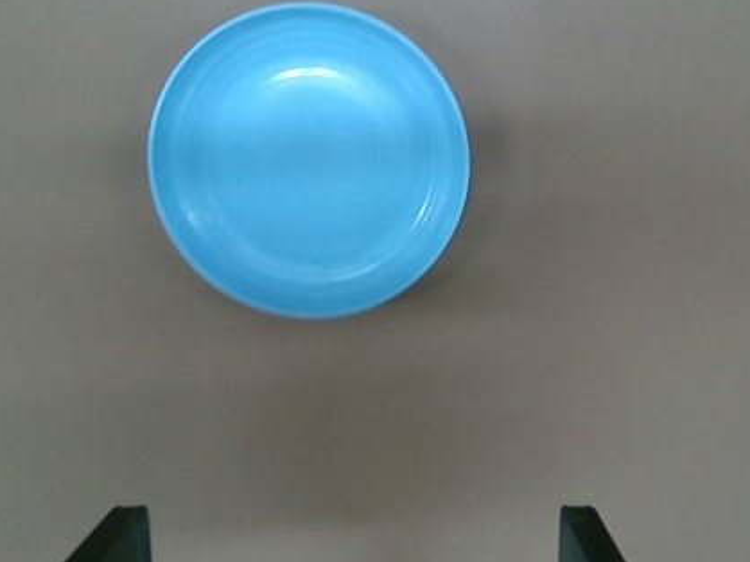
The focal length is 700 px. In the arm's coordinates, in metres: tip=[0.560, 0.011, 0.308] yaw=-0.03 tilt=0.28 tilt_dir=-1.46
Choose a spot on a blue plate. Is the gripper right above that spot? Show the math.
Blue plate: at (309, 158)
Spot straight below the gripper: (364, 183)
Error right in the image ~ -0.035 m
Error up in the image ~ 0.017 m
Image right, in the arm's axes = (cos(yaw), sin(yaw)) = (cos(-0.03), sin(-0.03)) = (1.000, -0.030)
Image up, in the arm's axes = (-sin(yaw), cos(yaw)) = (0.030, 1.000)
Move = error right * image right + error up * image up = -0.035 * (1.000, -0.030) + 0.017 * (0.030, 1.000) = (-0.034, 0.018) m
Goal = tip + move = (0.560, 0.011) + (-0.034, 0.018) = (0.526, 0.029) m
Distance to move = sqrt((-0.034)**2 + 0.018**2) = 0.038 m
Lined up (within 0.02 m)? 0.038 >= 0.02, so no
